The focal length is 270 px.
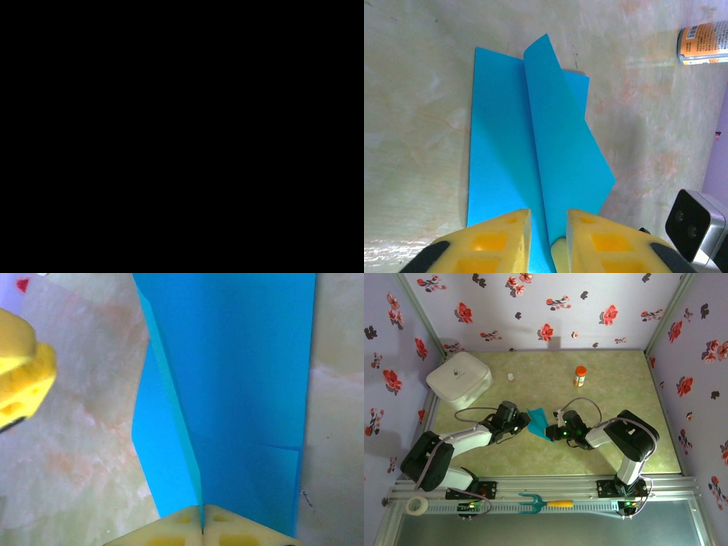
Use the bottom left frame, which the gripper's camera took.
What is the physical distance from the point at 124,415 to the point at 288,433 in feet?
0.34

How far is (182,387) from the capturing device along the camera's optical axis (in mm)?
127

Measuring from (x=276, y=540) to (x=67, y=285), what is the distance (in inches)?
13.25

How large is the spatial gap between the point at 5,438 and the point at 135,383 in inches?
11.63

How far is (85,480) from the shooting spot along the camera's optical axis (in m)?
0.18

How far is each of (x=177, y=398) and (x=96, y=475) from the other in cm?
8.5

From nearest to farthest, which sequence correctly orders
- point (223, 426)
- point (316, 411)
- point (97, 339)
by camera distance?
point (316, 411) < point (223, 426) < point (97, 339)

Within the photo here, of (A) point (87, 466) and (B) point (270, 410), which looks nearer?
(B) point (270, 410)

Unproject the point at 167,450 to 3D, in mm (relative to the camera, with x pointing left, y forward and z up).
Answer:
(7, 128, -20)

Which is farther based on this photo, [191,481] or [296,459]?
[191,481]

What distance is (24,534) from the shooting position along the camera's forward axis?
0.797 feet

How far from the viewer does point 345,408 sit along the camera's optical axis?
7.7 cm

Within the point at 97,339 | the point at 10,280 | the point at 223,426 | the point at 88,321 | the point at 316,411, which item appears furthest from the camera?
the point at 10,280

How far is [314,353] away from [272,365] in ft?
0.05

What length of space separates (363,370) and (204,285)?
81 millimetres

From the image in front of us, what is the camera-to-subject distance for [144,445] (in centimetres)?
14.2

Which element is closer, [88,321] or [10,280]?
[88,321]

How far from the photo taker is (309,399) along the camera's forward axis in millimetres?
86

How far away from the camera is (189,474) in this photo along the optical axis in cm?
11.5

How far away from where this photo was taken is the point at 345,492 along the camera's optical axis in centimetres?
7.2

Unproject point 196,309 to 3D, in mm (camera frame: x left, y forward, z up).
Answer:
(-7, 127, 48)

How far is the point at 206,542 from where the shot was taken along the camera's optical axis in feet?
0.22

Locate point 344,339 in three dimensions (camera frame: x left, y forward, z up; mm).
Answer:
(-52, 81, 22)
